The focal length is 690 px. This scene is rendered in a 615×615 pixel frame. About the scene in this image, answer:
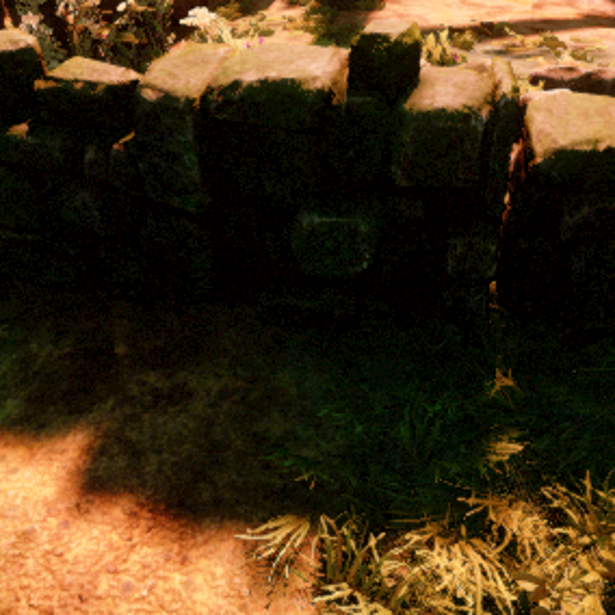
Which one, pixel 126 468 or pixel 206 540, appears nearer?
pixel 206 540

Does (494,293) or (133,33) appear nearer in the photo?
(494,293)

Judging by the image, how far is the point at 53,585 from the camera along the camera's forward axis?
6.63 feet

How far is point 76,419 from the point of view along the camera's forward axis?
252cm

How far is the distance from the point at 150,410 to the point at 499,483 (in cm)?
118

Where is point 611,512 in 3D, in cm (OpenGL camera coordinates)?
(82, -54, -209)

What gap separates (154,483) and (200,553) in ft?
0.98

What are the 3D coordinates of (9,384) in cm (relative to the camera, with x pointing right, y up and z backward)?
(-118, -29, -267)

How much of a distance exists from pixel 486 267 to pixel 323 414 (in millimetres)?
762

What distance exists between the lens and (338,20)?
21.9 ft

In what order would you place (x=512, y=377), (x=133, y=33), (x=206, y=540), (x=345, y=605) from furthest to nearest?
(x=133, y=33), (x=512, y=377), (x=206, y=540), (x=345, y=605)

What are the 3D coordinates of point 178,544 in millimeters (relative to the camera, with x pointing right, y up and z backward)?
(-390, -678, -2112)

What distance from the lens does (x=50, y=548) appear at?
211 cm

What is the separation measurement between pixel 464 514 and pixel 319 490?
0.42 meters

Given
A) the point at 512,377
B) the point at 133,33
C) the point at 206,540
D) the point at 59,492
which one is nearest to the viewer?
the point at 206,540

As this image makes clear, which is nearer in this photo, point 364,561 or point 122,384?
point 364,561

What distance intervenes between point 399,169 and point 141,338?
128cm

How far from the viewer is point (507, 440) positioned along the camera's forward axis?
2327mm

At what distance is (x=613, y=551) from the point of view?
1935 millimetres

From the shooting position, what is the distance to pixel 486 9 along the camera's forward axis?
680cm

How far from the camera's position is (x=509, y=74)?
7.46 feet

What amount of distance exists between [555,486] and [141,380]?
145cm

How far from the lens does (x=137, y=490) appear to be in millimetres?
2263
